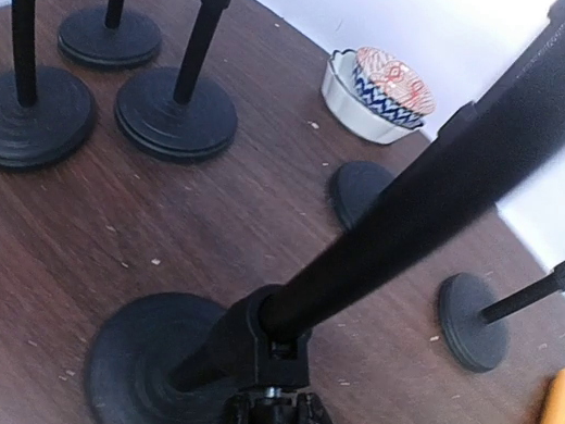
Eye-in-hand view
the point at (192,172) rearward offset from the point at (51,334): 11.1 cm.
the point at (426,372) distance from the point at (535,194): 37.2 cm.
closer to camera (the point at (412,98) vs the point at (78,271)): The point at (78,271).
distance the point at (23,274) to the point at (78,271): 3.8 cm.
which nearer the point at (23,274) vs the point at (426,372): The point at (23,274).
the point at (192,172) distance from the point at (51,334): 16.6 cm.
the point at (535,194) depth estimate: 48.3 cm.
